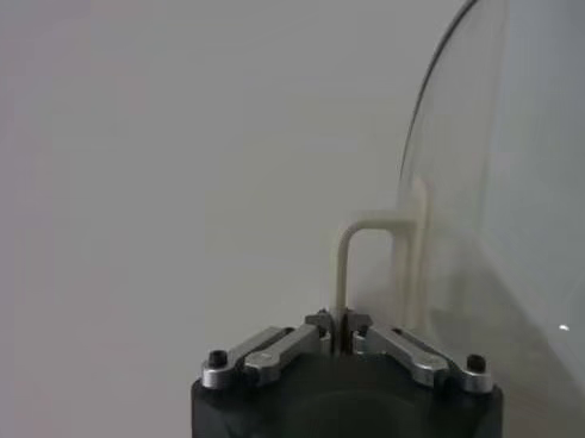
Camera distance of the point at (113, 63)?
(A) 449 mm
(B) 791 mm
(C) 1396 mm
(A) 449 mm
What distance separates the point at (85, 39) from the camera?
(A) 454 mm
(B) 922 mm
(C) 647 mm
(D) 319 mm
(A) 454 mm
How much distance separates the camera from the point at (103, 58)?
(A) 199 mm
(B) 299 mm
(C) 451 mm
(C) 451 mm
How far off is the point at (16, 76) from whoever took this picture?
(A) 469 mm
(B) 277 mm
(A) 469 mm
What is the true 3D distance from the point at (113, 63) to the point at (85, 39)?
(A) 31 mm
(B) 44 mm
(B) 44 mm
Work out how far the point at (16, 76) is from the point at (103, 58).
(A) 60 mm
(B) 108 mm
(B) 108 mm
